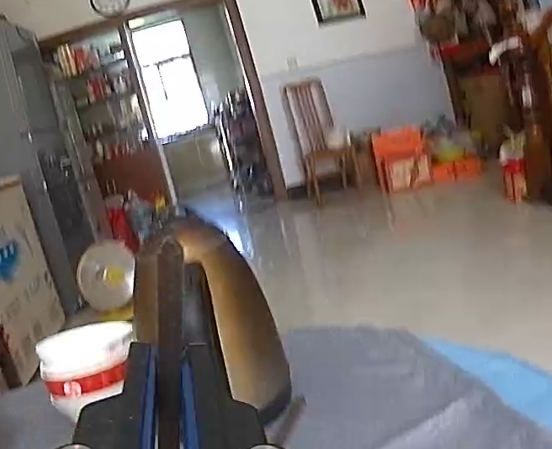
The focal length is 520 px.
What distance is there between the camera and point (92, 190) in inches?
150.78

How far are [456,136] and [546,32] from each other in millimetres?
1786

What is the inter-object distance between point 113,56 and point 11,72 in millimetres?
2007

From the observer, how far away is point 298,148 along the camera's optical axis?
4.71m

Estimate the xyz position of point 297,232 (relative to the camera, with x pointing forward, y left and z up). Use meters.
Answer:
(3.682, -0.154, -0.060)

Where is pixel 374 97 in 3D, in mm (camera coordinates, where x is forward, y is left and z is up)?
(4767, -962, 1184)

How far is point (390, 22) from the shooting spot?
15.335 feet

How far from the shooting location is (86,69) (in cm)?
438.7

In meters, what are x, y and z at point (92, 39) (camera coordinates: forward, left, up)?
(4.307, 1.628, 1.716)

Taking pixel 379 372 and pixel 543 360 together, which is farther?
pixel 543 360

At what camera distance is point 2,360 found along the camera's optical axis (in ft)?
4.69

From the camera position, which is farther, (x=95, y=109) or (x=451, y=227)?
(x=95, y=109)

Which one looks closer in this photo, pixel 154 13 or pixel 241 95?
pixel 154 13

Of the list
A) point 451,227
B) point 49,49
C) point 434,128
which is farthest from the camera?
point 434,128

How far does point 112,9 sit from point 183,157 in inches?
62.87

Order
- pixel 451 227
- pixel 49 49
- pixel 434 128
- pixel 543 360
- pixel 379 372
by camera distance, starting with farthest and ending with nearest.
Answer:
pixel 434 128 > pixel 49 49 > pixel 451 227 > pixel 543 360 > pixel 379 372

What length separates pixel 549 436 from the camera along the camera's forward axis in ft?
1.20

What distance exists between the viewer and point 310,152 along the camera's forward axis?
15.159ft

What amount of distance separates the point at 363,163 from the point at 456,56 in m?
1.57

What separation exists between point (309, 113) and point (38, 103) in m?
2.45

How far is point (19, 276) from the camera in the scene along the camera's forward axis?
7.041 feet

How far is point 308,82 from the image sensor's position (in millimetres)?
4580

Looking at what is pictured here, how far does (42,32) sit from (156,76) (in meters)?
1.16
